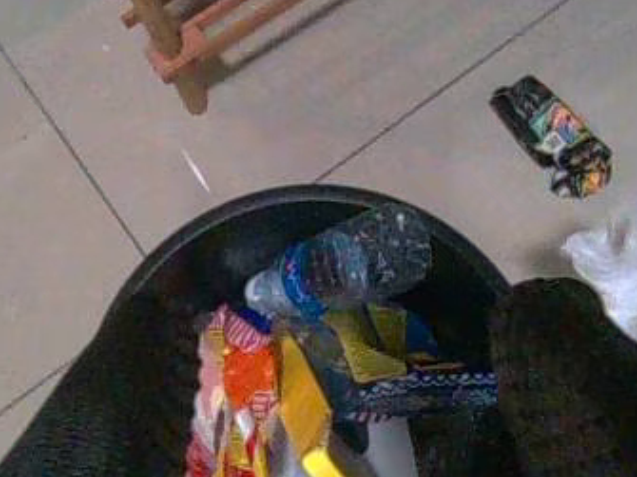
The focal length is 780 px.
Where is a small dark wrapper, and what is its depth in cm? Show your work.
Location: (558, 139)
Endpoints: (518, 82), (596, 192)
Span in the image = sqrt((596 - 518)^2 + (192 - 82)^2) = 135 px
Real span: about 12.1 cm
Depth = focal length * real span / span in the image = 780 * 12.1 / 135 = 69.9 cm
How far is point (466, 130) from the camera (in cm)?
70.9
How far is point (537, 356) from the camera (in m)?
0.088
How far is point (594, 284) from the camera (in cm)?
65.3
